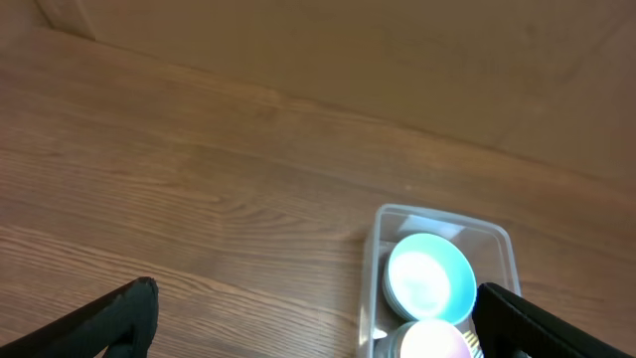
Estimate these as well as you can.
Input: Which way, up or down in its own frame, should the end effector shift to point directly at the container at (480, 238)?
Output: It's down in the gripper's frame.
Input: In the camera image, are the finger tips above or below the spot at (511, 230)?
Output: In the camera image, the finger tips are below the spot at (511, 230).
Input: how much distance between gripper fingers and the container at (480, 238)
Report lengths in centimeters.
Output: About 42.2 centimetres straight-line.
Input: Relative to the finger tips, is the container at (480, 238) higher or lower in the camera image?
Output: In the camera image, the container at (480, 238) appears higher than the finger tips.
